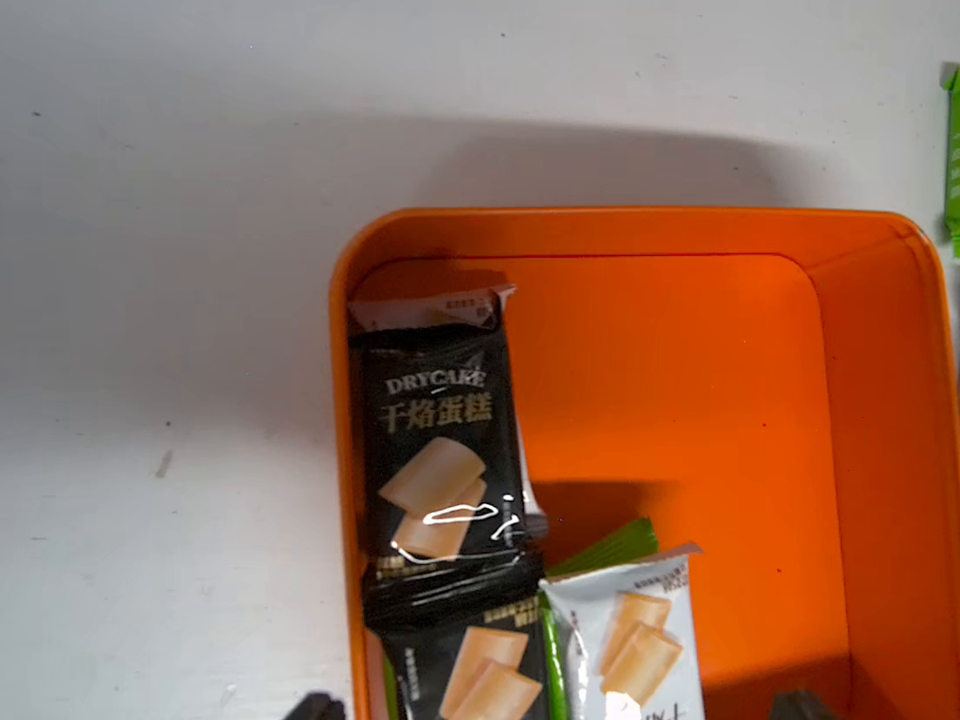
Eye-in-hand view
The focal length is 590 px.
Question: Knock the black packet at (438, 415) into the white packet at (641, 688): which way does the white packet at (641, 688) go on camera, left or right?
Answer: right

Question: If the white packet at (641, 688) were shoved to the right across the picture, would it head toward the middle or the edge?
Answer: the edge

